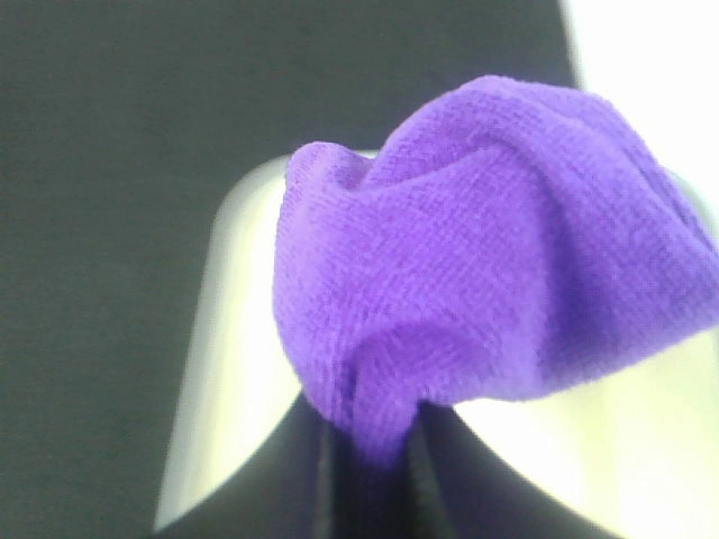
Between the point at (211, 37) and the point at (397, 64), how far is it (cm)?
I get 20.5 cm.
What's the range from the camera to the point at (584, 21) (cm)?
Maybe 60.9 cm.
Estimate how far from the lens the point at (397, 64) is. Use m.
Looks like 0.595 m.
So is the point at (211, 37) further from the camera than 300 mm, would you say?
yes
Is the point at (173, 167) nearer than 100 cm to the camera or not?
yes
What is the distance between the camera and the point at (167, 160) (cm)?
It's 55.2 cm away.
